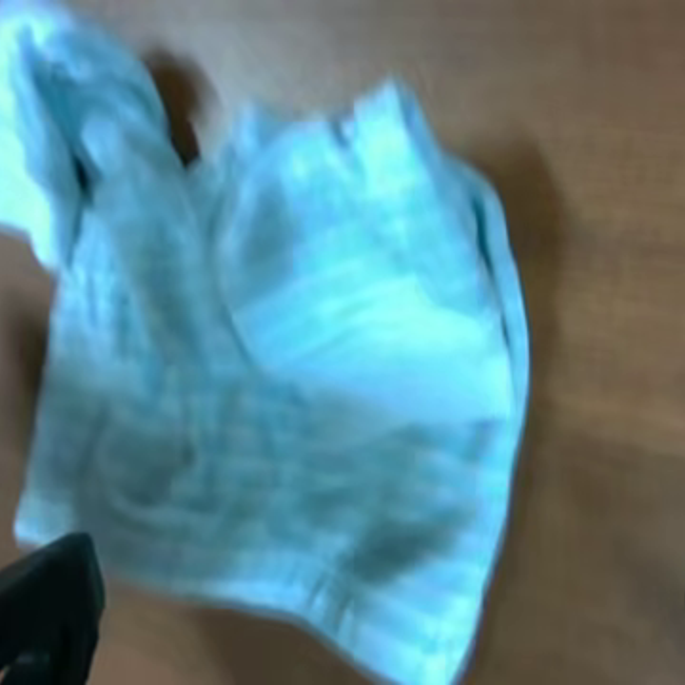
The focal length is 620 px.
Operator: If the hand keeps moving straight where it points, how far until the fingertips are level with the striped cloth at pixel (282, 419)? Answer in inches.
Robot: That'd be 4.0 in.
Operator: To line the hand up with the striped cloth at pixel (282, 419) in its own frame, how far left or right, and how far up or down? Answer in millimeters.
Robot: It's 42 mm to the left and 38 mm down.
